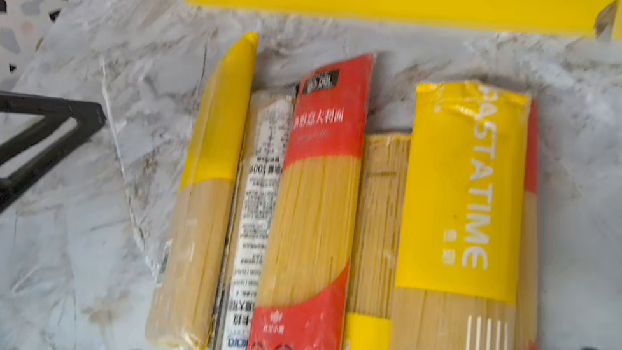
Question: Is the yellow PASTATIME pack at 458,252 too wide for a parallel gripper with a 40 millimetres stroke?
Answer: Yep.

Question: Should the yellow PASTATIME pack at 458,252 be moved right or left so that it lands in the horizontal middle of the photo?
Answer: Left.

